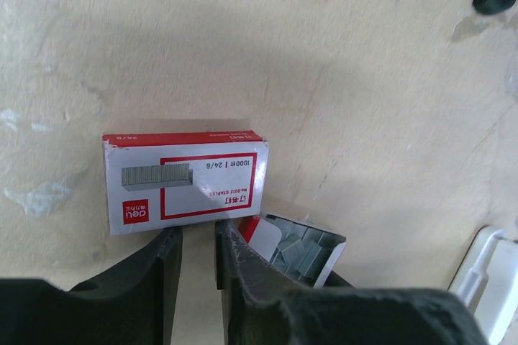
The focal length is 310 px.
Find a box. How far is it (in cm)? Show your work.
Position in the image: (184, 177)
Edge pixels: (106, 185), (265, 172)
Apparent size = sqrt((265 - 106)^2 + (185 - 172)^2) = 160 px
True size: about 6.8 cm
Depth = focal length * true size / apparent size = 310 * 6.8 / 160 = 13.2 cm
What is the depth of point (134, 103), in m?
0.12
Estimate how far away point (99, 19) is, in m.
0.11
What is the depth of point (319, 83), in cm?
15.6
